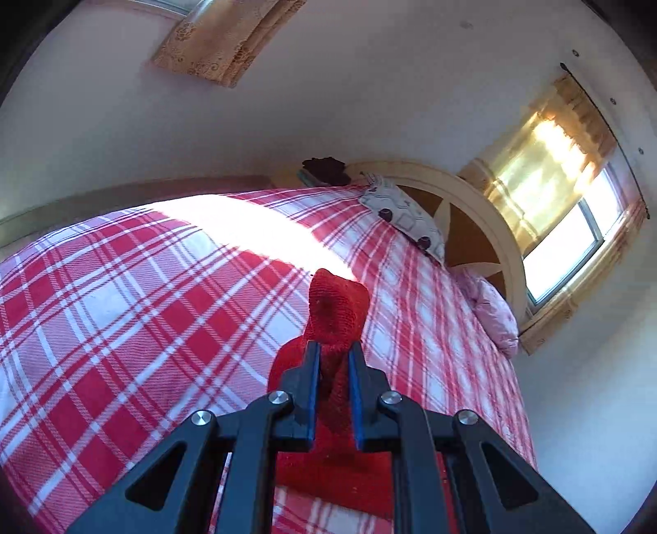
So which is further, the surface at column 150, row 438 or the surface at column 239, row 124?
the surface at column 239, row 124
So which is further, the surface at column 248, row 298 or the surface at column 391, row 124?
the surface at column 391, row 124
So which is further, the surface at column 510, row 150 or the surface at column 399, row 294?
the surface at column 510, row 150
